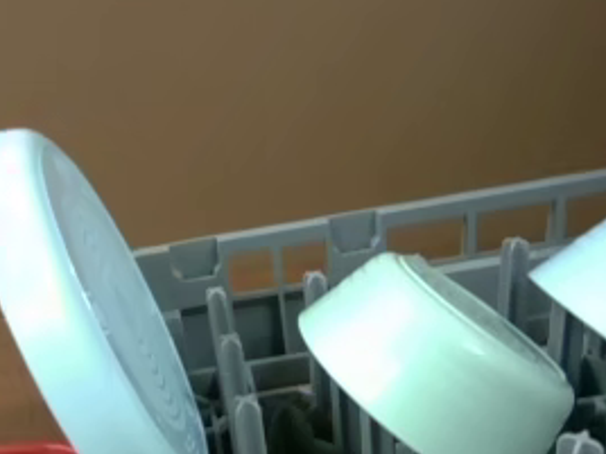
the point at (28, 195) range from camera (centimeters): 19.3
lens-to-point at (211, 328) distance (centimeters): 39.7
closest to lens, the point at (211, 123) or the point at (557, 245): point at (557, 245)
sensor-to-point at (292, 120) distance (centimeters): 59.2
